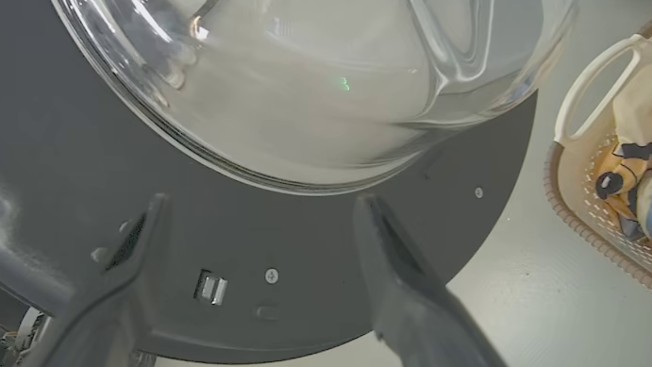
Report the point-to-point distance between the surface at (231, 113) and the surface at (82, 197).
A) 3.9 centimeters B) 2.0 centimeters C) 14.4 centimeters D) 7.5 centimeters
D
Give me the depth of the surface at (208, 36).
A) 9.5 centimeters B) 37.8 centimeters C) 19.0 centimeters D) 4.8 centimeters
C
which one closer to camera, the surface at (231, 113) or the surface at (82, 197)?
A) the surface at (82, 197) B) the surface at (231, 113)
A
How far is the surface at (265, 196) from where the picture was taken?
A) 39.3 centimeters B) 67.6 centimeters C) 22.9 centimeters D) 13.3 centimeters
C
Say which is more distant from the camera: the surface at (481, 212) or the surface at (567, 356).
A) the surface at (567, 356) B) the surface at (481, 212)
A
